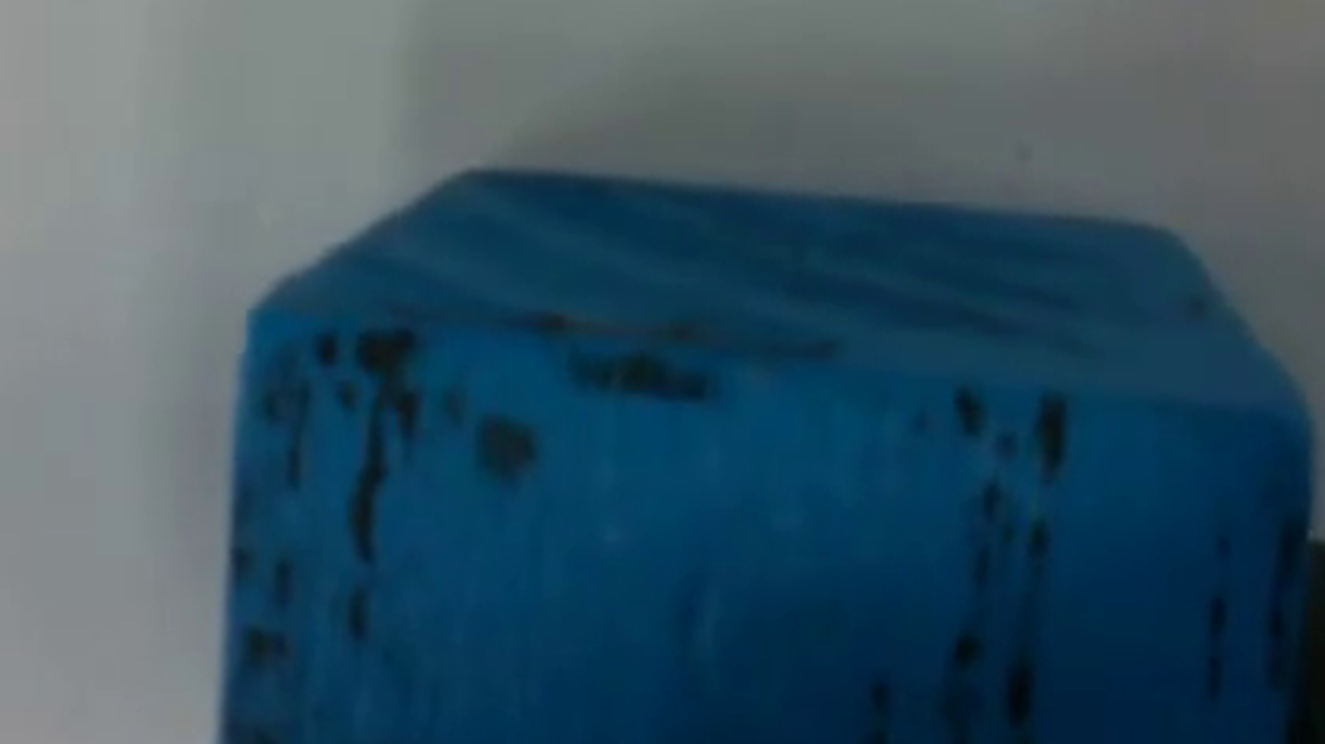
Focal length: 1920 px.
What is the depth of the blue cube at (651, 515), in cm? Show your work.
Actual span ≈ 5.1 cm
Opposite edges: (231, 515), (1310, 515)
Span in the image = 1310 − 231 = 1079 px
Distance from the camera = focal length × actual span / span in the image = 1920 × 5.1 / 1079 = 9.1 cm
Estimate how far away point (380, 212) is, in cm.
14.3
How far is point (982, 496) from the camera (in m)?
0.089
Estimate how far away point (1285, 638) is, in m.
0.087
